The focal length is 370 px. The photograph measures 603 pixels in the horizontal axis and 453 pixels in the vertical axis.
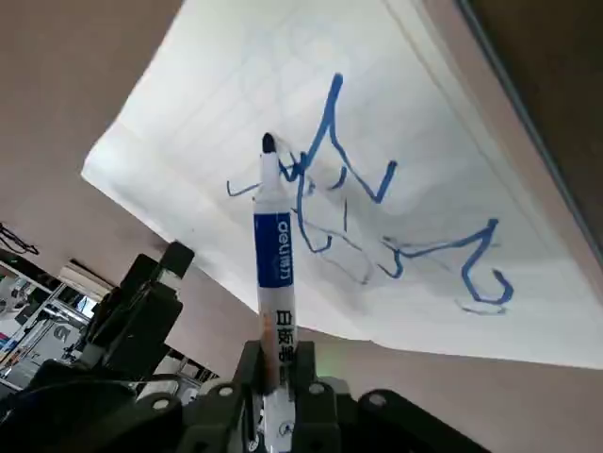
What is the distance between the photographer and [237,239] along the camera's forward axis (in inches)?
8.90

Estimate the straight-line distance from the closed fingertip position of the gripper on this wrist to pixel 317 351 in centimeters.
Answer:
25.4

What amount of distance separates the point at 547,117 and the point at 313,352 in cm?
10.4

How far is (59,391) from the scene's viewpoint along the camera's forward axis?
0.24 meters

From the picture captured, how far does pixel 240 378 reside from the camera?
117 millimetres

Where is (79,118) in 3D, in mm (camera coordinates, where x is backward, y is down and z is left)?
(-220, -67, 136)

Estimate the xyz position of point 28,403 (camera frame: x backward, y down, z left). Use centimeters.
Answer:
(-23.5, 11.3, 17.7)

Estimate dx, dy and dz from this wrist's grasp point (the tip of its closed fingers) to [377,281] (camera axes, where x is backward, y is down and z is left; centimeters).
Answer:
(-3.1, -2.7, -4.7)

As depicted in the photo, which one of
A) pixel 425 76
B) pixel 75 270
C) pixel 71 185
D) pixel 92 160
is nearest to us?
pixel 425 76

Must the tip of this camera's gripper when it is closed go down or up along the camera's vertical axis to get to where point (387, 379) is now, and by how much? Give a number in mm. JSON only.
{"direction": "down", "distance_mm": 93}

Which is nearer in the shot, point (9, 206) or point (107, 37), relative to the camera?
point (107, 37)

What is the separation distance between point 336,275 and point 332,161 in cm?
8.5

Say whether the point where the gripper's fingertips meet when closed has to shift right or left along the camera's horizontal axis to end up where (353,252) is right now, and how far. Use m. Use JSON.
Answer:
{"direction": "right", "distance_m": 0.033}

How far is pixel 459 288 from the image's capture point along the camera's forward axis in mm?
160

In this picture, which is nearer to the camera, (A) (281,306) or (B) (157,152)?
(A) (281,306)

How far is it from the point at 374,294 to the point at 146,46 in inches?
6.24

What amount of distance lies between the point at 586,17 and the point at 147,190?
220 mm

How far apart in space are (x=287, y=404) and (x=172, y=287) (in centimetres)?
16.5

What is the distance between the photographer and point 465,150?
0.11m

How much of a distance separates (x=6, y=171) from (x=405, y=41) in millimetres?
474

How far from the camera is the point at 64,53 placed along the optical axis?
175 mm

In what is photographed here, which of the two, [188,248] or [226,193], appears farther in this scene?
[188,248]

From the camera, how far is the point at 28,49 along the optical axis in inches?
7.39

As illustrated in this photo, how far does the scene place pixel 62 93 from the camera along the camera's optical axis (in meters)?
0.21

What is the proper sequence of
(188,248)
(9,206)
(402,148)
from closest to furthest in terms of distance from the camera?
(402,148), (188,248), (9,206)

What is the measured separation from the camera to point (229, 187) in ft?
0.59

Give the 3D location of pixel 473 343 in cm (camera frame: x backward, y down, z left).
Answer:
(-19.1, 6.1, -9.0)
